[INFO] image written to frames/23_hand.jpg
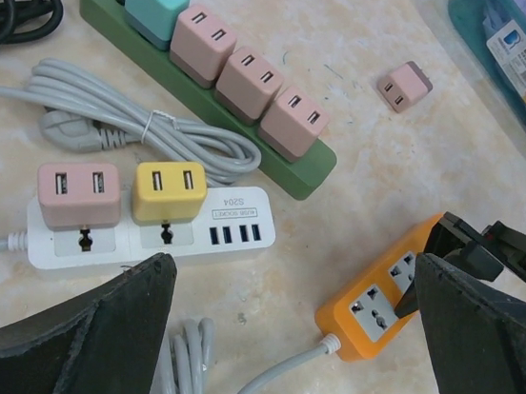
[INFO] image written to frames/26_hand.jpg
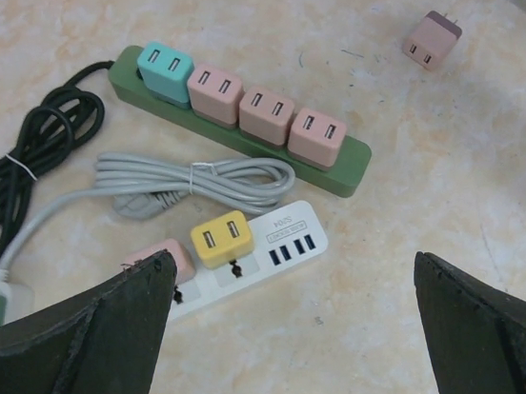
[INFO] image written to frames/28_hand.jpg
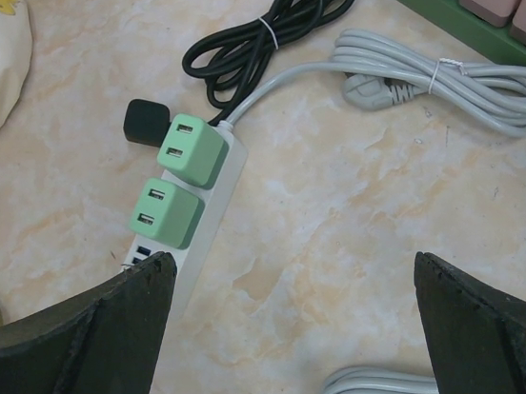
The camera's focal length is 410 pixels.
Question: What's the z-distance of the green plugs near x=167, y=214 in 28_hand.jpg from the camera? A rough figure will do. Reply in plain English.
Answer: About 271 mm from the camera.

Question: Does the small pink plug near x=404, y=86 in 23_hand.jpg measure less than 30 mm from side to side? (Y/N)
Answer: N

